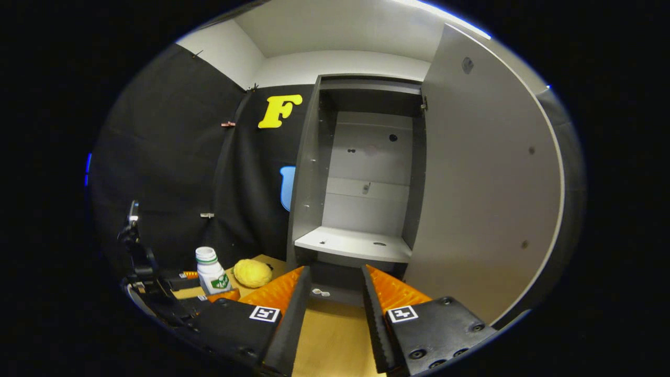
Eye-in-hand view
Seen from the camera, the cabinet @ [368, 154] lies at a depth of 68.9 cm.
The photo places the spot at [261, 177] at a depth of 90.1 cm.
Relative to the camera, the spot at [462, 154] sits at a depth of 21.4 cm.
Of the spot at [440, 138] and the spot at [363, 236], nearest the camera position is the spot at [440, 138].
Looking through the camera, the spot at [247, 102] is about 93.8 cm away.
